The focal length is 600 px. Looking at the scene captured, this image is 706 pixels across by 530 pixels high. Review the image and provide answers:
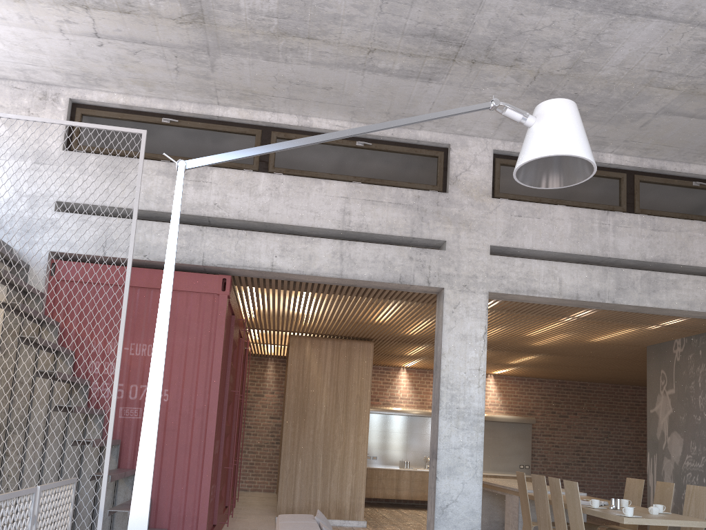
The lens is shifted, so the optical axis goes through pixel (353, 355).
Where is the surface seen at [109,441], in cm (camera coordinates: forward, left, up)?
(531, 214, -75)

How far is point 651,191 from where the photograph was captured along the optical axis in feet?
24.7

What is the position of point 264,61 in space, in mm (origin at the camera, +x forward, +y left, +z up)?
(5997, 879, 2918)

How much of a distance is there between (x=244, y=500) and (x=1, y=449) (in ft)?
21.4

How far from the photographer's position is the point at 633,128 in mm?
6788

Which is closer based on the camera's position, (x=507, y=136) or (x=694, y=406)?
(x=507, y=136)

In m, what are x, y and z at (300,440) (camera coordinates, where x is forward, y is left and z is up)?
(10.36, 0.90, -1.45)

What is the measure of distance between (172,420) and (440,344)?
307cm

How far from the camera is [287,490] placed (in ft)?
33.5

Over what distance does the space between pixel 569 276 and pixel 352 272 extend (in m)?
2.57

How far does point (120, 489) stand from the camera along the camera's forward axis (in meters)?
6.22

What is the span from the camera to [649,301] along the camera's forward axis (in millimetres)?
7216

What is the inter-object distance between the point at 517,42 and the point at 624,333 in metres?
4.94

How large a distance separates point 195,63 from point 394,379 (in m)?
9.70

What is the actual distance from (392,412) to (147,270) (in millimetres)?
8344

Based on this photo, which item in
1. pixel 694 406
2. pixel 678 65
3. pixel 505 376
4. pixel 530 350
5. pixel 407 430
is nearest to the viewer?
pixel 678 65

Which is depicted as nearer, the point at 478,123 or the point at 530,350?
the point at 478,123

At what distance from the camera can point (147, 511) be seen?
8.57ft

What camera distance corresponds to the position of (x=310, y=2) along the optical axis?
513 cm

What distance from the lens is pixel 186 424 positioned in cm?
649

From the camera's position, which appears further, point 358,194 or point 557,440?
point 557,440

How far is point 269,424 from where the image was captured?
14243mm

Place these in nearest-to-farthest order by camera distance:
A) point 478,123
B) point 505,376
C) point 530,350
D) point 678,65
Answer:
point 678,65 < point 478,123 < point 530,350 < point 505,376
